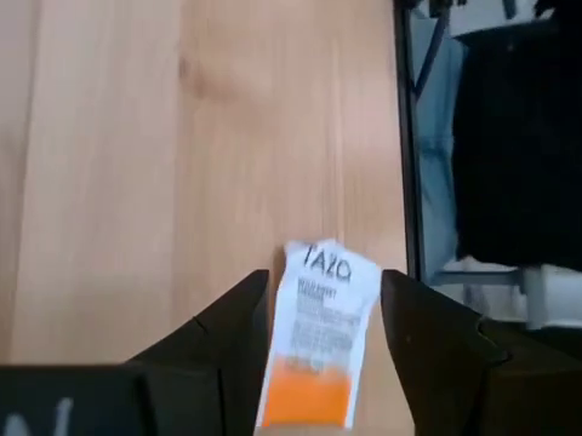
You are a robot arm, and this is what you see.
Input: gap between jaw tips and the sachet at (315, 333)?
Output: roughly 70 mm
